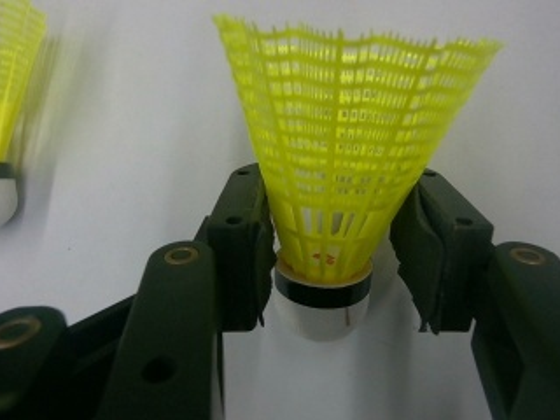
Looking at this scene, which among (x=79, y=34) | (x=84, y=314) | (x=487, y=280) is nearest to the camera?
(x=487, y=280)

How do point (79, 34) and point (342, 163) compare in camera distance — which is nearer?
point (342, 163)

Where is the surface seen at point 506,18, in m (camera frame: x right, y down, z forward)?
(0.075, -0.063, 0.119)

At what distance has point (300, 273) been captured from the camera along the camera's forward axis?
0.090 meters

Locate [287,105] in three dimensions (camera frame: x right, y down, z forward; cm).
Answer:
(0.2, -1.9, 7.0)

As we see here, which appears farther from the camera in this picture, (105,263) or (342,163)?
(105,263)

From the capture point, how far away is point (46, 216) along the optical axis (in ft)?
0.499

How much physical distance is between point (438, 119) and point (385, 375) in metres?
0.078

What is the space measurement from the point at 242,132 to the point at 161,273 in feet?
0.254

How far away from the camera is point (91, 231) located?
0.479ft

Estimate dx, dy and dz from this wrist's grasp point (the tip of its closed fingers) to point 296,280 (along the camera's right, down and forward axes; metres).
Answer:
(-0.015, 0.010, -0.023)

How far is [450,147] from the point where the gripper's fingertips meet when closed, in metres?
0.045

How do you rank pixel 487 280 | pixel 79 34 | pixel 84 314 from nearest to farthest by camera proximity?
pixel 487 280, pixel 84 314, pixel 79 34

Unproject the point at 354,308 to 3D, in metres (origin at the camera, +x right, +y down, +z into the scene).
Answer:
(0.018, 0.024, 0.091)

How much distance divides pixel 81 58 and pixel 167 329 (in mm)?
144

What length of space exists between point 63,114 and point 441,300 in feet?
0.511

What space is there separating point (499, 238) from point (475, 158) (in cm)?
2.6

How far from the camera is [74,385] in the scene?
60 millimetres

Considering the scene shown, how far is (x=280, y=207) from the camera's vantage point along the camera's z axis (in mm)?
84

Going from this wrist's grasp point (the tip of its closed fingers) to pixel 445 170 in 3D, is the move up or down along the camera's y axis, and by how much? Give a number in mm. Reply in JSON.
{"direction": "up", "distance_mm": 19}

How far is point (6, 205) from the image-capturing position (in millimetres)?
143

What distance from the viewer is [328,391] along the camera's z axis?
11.6cm

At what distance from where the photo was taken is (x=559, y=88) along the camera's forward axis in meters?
0.112

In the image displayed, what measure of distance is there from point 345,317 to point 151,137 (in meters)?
0.099

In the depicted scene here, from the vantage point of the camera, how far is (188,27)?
0.488 feet

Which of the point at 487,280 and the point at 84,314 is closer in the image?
the point at 487,280

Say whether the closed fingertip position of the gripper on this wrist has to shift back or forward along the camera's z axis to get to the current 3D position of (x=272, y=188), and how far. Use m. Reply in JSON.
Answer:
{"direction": "back", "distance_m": 0.027}
